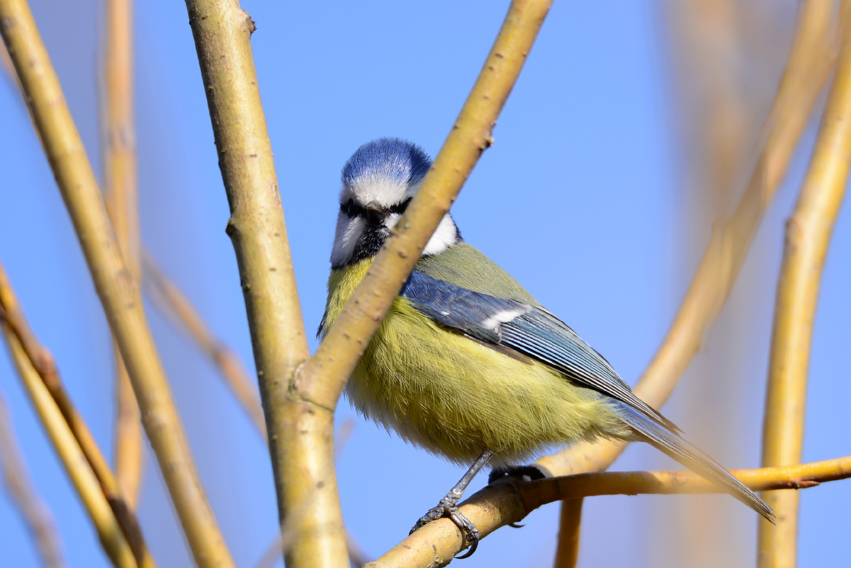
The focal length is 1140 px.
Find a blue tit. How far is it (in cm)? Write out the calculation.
Location: (476, 349)
Edges: (336, 226), (768, 519)
Span in the image = √((768 − 336)² + (519 − 226)²) = 522 px
Actual span ≈ 11.0 cm
Distance from the camera = focal length × actual span / span in the image = 1140 × 11.0 / 522 = 24.0 cm
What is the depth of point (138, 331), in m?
0.138
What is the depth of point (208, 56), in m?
0.163
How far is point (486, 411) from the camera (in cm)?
23.2
